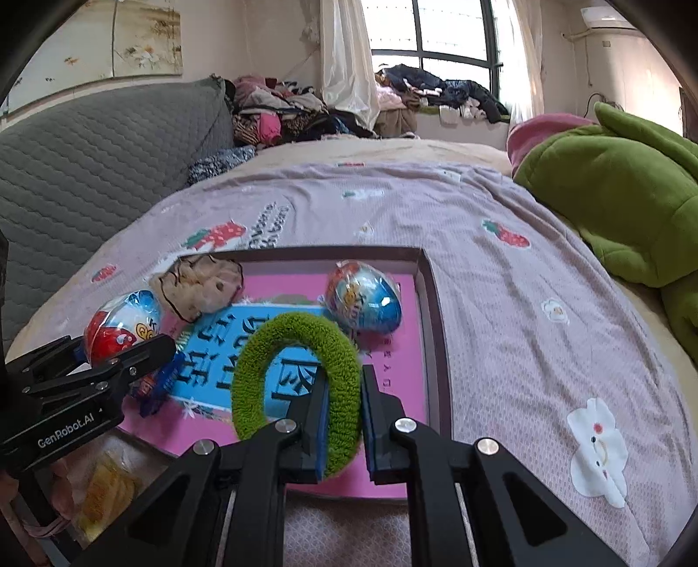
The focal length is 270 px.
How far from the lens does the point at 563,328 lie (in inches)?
7.82

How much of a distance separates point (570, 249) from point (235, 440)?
0.438m

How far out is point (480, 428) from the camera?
153 mm

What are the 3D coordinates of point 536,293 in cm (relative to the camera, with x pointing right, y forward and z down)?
(20.5, 23.6, -1.3)

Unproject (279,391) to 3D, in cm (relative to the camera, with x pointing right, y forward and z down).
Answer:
(-5.1, 19.0, 6.5)

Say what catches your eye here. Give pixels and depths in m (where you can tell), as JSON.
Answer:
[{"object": "snack packet", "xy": [162, 384], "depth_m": 0.179}, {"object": "fuzzy green ring", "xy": [297, 388]}, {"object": "yellow packet", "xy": [105, 493]}]

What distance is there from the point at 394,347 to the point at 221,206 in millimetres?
484

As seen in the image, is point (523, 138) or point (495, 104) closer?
point (523, 138)

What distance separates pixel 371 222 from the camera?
0.374m

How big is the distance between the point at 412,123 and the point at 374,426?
2612 millimetres

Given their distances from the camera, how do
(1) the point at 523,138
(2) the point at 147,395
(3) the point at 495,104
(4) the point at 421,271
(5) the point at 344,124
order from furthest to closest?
(3) the point at 495,104, (5) the point at 344,124, (1) the point at 523,138, (4) the point at 421,271, (2) the point at 147,395

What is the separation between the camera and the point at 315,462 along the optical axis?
0.221ft

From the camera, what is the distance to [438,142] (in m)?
1.086

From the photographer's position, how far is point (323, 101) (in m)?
1.655

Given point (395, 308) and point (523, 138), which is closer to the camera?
point (395, 308)

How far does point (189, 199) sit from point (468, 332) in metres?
0.712

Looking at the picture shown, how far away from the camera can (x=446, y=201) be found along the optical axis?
41.0 centimetres

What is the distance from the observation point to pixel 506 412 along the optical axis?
0.157 meters
